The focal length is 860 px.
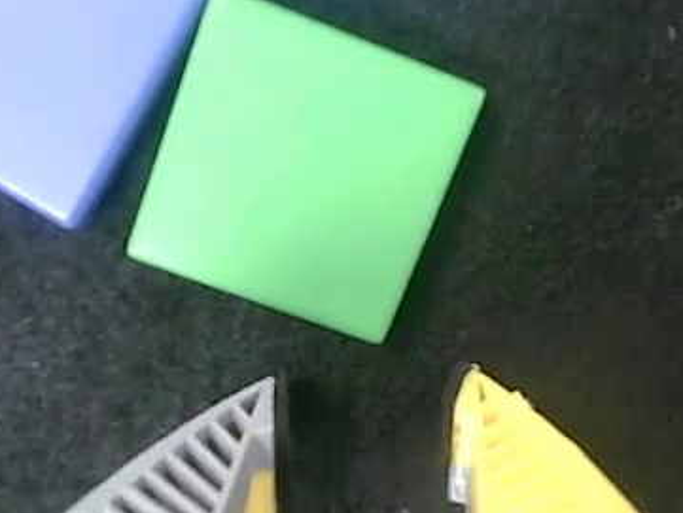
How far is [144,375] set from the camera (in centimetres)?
12.1

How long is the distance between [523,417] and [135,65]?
65mm

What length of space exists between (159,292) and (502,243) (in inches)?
1.88

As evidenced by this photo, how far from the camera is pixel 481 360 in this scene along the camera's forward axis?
122 millimetres

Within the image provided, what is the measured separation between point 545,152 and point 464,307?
0.024 metres

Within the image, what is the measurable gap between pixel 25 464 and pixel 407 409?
0.184ft

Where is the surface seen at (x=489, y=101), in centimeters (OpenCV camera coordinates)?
(1.9, -2.0, 11.4)

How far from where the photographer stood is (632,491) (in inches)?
4.97

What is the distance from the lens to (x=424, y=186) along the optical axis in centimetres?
10.7

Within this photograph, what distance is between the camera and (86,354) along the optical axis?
0.121 metres

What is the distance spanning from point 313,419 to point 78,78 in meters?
0.056

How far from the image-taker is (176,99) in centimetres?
10.9

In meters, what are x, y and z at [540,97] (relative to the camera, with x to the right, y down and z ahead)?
(0.026, -0.021, 0.114)

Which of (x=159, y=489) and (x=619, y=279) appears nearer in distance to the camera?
(x=159, y=489)

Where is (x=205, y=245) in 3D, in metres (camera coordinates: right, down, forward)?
(-0.017, -0.001, 0.108)

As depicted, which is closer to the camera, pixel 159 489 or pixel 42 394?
pixel 159 489

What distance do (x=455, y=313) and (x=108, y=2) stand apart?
60mm

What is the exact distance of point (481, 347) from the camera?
121mm

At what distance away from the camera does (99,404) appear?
0.401 ft

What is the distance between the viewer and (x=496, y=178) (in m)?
0.116

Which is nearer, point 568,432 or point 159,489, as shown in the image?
point 159,489
